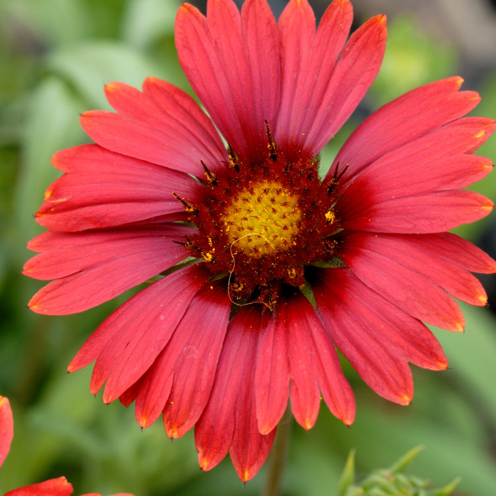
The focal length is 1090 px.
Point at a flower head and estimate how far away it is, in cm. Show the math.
Position in the image: (263, 229)
Endpoints: (92, 389), (455, 78)
Apparent span = √((455 − 92)² + (389 − 78)²) = 478 px
Actual span ≈ 6.7 cm
Distance from the camera = focal length × actual span ÷ apparent span = 1090 × 6.7 ÷ 478 = 15.3 cm
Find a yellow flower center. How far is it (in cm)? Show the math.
Position in the image: (262, 220)
Endpoints: (229, 241), (297, 196)
Apparent span = √((297 − 229)² + (241 − 196)²) = 82 px
Actual span ≈ 1.2 cm
Distance from the camera = focal length × actual span ÷ apparent span = 1090 × 1.2 ÷ 82 = 16.0 cm
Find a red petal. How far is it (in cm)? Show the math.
Position in the image: (235, 402)
Endpoints: (239, 477), (243, 307)
Apparent span = √((243 − 239)² + (477 − 307)²) = 170 px
Actual span ≈ 2.2 cm
Distance from the camera = focal length × actual span ÷ apparent span = 1090 × 2.2 ÷ 170 = 14.1 cm
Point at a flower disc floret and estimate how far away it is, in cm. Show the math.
Position in the image: (264, 223)
Endpoints: (221, 276), (315, 158)
Apparent span = √((315 − 221)² + (276 − 158)²) = 151 px
Actual span ≈ 2.3 cm
Distance from the camera = focal length × actual span ÷ apparent span = 1090 × 2.3 ÷ 151 = 16.6 cm
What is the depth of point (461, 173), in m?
0.141
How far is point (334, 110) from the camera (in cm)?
15.7
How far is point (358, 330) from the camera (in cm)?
14.4
